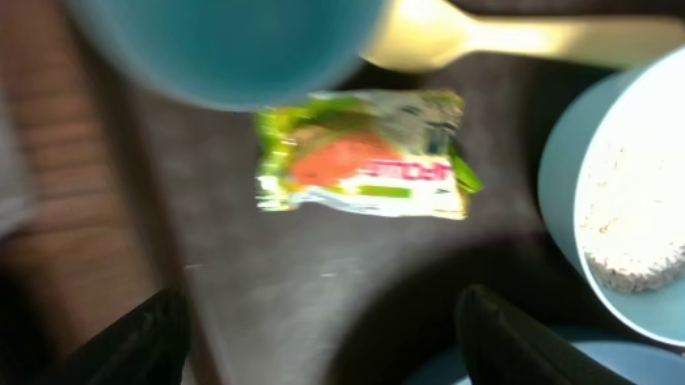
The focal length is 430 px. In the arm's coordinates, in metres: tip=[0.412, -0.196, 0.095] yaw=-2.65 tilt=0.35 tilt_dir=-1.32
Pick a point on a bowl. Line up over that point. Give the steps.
Bowl: at (662, 105)
Going straight down, the gripper lands at: (299, 207)
Offset right in the image ≈ 0.157 m
Offset up in the image ≈ 0.047 m
Image right, in the arm's axes = (cos(yaw), sin(yaw)) = (cos(-2.65), sin(-2.65)) = (-0.882, -0.472)
Image up, in the arm's axes = (-sin(yaw), cos(yaw)) = (0.472, -0.882)
Move = offset right × image right + offset up × image up = 0.157 × (-0.882, -0.472) + 0.047 × (0.472, -0.882) = (-0.116, -0.116) m
Goal = tip + move = (0.412, -0.196) + (-0.116, -0.116) = (0.296, -0.312) m
Length of the move = √((-0.116)² + (-0.116)²) = 0.164 m
Lined up already (within 0.02 m)? 0.164 ≥ 0.02, so no
